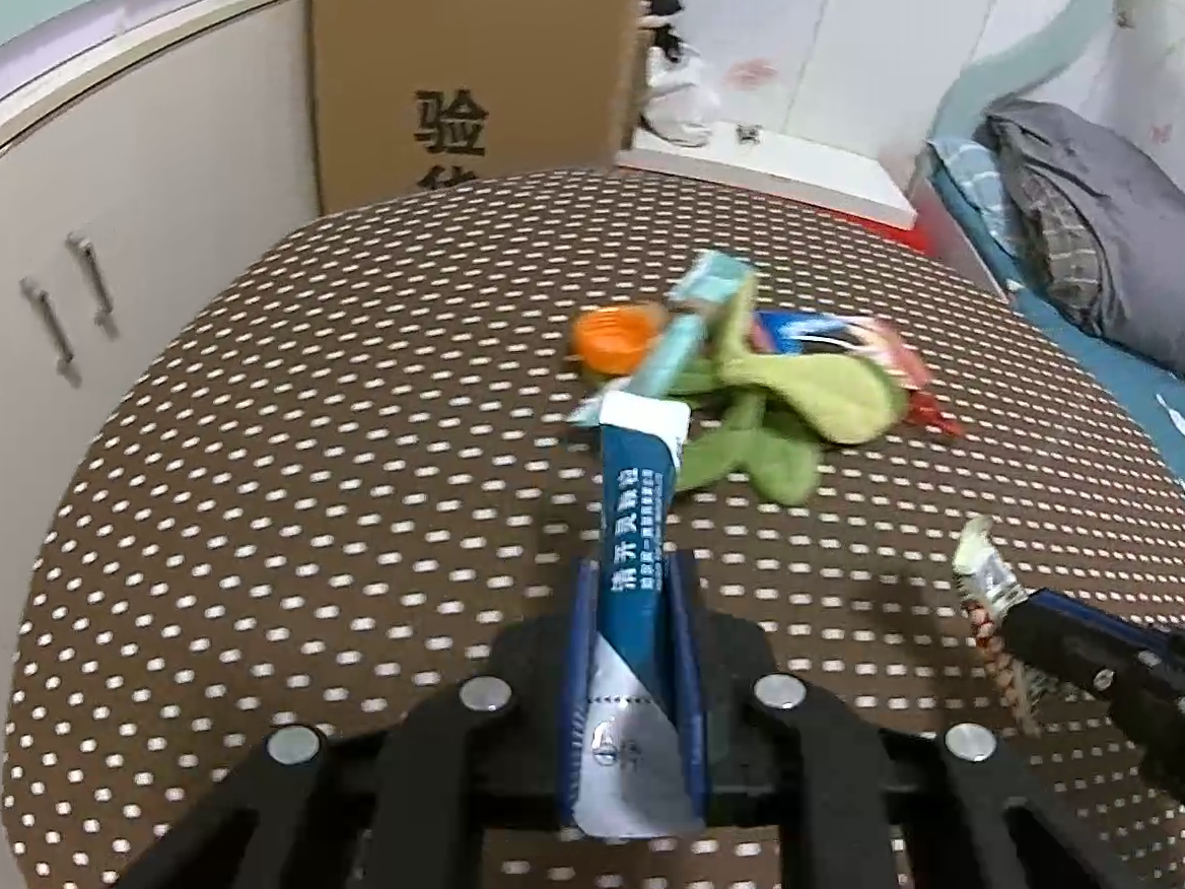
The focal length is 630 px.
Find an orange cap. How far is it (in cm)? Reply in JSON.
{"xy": [610, 339], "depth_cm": 23.9}
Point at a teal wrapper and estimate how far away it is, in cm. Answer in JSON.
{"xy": [688, 337], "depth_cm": 24.0}
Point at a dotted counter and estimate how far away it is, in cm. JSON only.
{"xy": [316, 469], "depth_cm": 20.1}
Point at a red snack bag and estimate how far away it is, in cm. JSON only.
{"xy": [863, 347], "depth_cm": 26.3}
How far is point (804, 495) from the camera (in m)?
0.225
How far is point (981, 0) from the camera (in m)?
1.080
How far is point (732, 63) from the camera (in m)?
1.318
